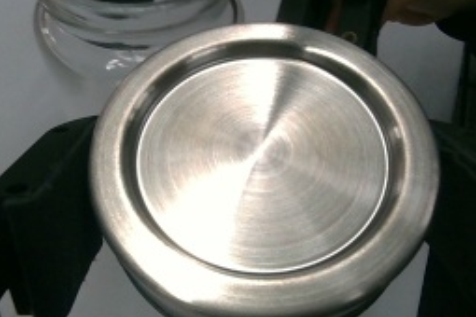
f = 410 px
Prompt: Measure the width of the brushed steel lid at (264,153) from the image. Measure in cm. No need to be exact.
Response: ~7 centimetres.

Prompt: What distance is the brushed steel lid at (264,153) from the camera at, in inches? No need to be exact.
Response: ~3 inches.

